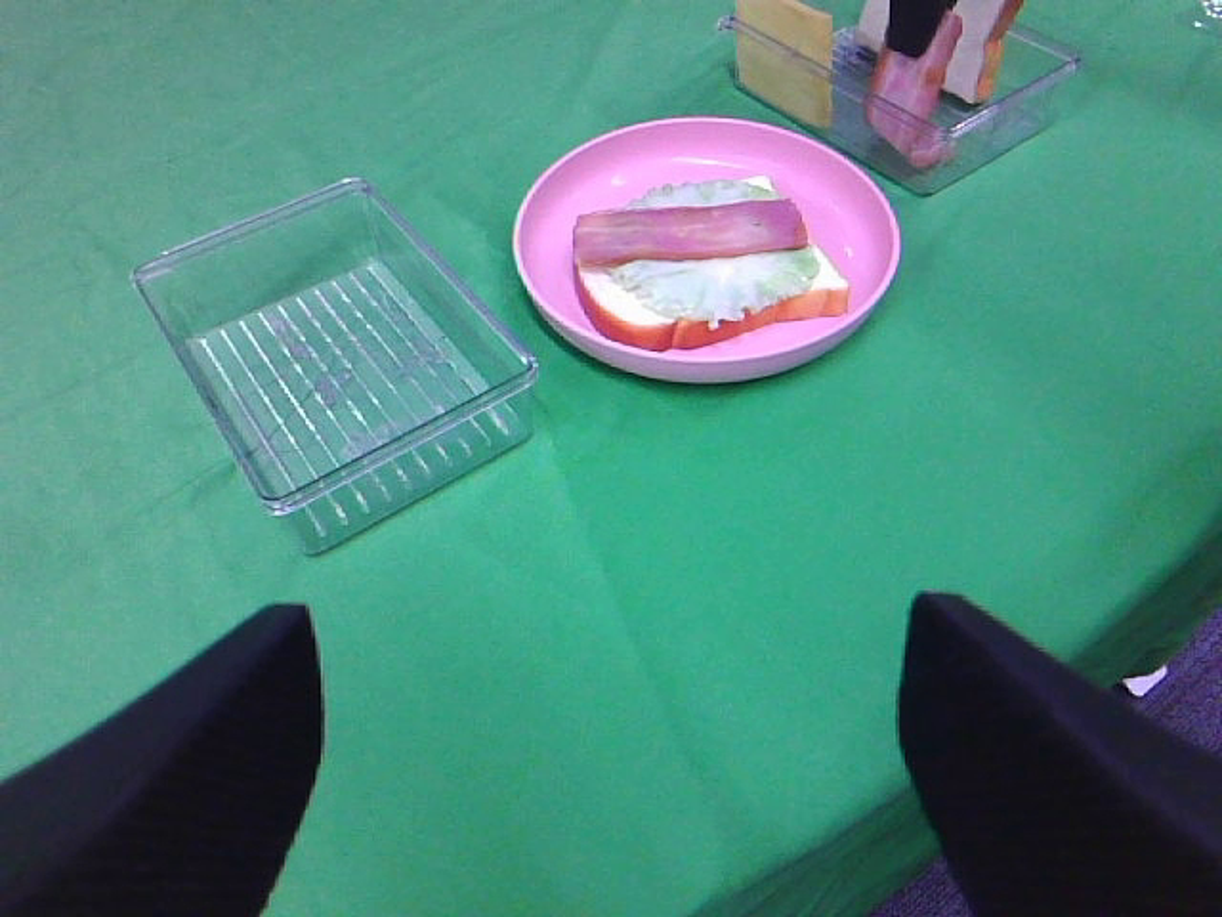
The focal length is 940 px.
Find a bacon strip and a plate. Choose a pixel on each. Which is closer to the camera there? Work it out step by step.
Bacon strip: at (722, 230), depth ≈ 51.4 cm
Plate: at (621, 163), depth ≈ 57.6 cm
Comparison: 51.4 < 57.6
Closer to the camera: bacon strip
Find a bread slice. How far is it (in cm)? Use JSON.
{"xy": [617, 310], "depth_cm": 48.8}
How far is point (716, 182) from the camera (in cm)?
54.7
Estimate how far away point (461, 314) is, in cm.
48.1
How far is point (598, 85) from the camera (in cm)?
67.5
